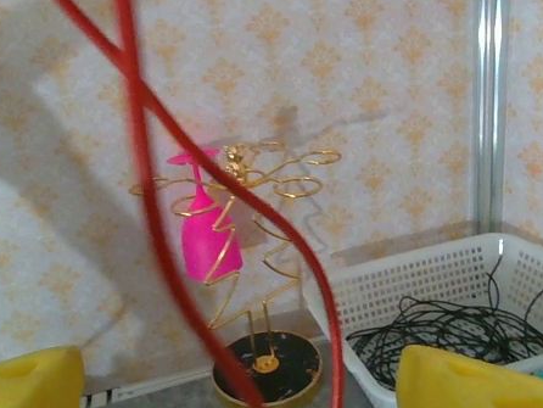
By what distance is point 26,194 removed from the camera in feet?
2.063

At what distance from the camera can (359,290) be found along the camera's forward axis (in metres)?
0.717

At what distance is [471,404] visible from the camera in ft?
0.230

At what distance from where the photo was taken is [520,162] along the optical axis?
0.743 meters

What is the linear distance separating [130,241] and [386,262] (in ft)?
1.245

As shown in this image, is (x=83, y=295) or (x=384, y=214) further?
(x=384, y=214)

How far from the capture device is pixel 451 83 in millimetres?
742

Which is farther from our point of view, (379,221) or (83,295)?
(379,221)

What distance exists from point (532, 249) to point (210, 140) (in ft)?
1.600

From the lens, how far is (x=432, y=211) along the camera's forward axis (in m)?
0.809

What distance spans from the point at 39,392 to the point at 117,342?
0.720 m

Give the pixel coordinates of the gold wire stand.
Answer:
(247, 255)

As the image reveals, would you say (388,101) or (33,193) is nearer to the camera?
(33,193)

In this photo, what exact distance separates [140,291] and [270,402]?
0.842ft

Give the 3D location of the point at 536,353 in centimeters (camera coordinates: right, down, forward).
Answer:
(34.2, 19.4, 64.3)

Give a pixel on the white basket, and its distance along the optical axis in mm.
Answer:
[399, 280], 730 mm

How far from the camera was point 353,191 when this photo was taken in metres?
0.759

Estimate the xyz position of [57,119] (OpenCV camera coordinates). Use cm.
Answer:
(-28.3, -11.1, 60.9)

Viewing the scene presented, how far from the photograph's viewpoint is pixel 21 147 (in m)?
0.608
